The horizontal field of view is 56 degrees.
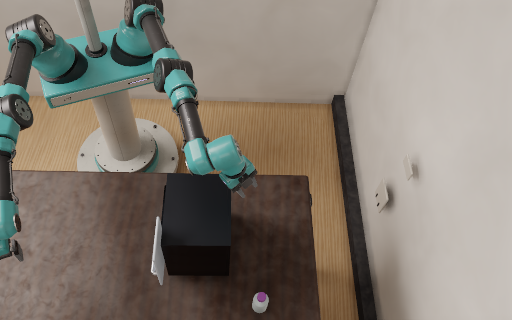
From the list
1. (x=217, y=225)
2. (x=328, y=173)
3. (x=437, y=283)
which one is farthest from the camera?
(x=328, y=173)

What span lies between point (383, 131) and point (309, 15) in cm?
69.6

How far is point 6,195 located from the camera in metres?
1.256

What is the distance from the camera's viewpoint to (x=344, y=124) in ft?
9.207

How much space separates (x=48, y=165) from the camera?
2636mm

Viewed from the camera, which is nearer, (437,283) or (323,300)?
(437,283)

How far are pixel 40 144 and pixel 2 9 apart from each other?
739 mm

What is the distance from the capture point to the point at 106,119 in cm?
221.8

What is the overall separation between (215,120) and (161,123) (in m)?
0.317

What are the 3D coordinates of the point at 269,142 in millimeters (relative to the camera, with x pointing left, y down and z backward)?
(-79, -102, -2813)

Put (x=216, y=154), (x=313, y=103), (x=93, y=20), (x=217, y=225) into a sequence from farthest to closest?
(x=313, y=103)
(x=93, y=20)
(x=217, y=225)
(x=216, y=154)

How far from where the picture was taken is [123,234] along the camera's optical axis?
5.469 ft

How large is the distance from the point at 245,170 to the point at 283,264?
0.437m

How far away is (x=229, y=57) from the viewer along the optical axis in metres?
2.641

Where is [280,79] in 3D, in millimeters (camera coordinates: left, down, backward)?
(-142, -466, -2799)

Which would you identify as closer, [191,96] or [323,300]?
[191,96]

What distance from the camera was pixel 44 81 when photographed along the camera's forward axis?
6.216 ft

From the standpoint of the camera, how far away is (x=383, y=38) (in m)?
2.237

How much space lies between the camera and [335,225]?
2556 mm

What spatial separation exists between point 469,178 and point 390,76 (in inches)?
32.40

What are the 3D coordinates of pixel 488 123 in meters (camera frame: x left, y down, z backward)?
(-0.640, -0.100, -1.329)

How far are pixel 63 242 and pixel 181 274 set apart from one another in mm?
420

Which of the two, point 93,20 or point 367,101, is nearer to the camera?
point 93,20
